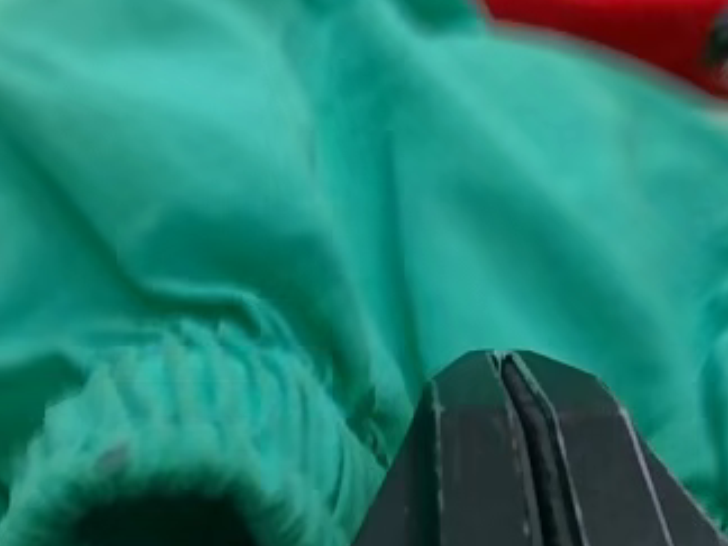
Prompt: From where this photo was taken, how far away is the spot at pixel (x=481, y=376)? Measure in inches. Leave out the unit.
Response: 3.0

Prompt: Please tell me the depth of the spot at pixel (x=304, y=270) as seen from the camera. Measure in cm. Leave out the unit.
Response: 9.8

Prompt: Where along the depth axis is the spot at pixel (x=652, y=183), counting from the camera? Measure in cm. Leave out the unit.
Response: 13.4

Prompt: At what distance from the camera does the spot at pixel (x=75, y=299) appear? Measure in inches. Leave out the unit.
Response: 3.7

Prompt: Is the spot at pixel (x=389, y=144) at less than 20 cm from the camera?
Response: yes

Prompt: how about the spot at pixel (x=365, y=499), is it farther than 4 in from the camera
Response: no

